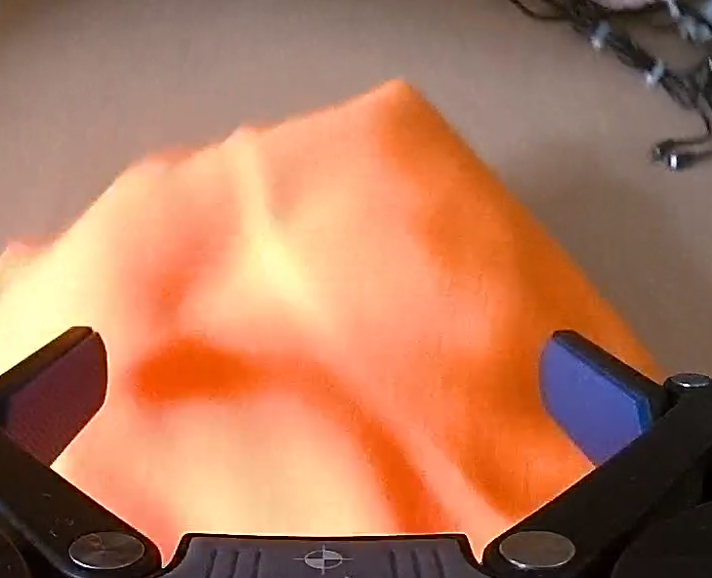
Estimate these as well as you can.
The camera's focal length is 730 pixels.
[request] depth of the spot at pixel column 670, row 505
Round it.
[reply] That's 7 cm.
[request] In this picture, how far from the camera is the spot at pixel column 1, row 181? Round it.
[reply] Looks like 25 cm.
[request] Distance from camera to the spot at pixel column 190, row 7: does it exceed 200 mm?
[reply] Yes.
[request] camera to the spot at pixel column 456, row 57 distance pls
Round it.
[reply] Maybe 39 cm.
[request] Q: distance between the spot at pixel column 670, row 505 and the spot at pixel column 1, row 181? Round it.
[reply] They're about 25 cm apart.
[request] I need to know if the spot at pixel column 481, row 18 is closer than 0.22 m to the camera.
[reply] No.
